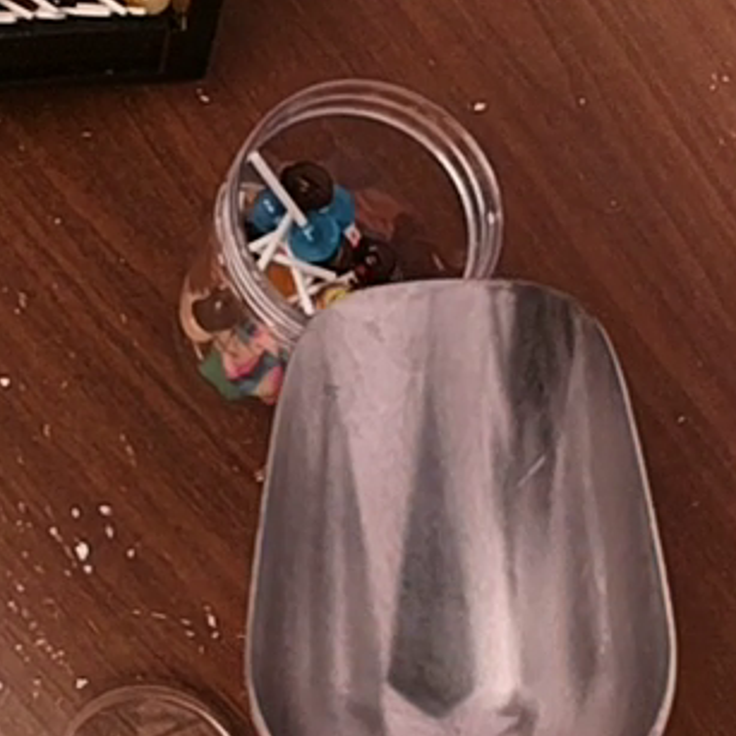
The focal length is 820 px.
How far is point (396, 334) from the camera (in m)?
0.131
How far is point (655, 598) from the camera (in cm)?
10.7
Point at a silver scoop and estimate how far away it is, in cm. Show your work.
Pixel: (459, 655)
Edges: (248, 658), (674, 658)
Span in pixels = 674 - 248 = 426 px
True span ≈ 5.5 cm
Distance from the camera = focal length * true span / span in pixels = 820 * 5.5 / 426 = 10.6 cm
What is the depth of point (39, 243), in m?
0.245
